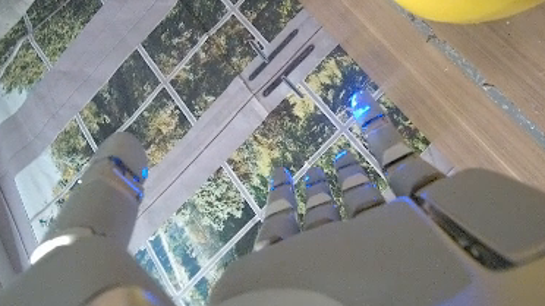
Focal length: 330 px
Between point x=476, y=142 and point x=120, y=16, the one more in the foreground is point x=476, y=142.
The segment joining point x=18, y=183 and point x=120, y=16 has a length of 40.2 cm.
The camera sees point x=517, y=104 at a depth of 22.4 cm.
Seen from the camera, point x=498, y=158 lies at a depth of 31.5 cm.
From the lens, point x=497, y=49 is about 20.3 cm away.
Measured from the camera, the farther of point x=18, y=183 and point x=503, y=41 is point x=18, y=183.
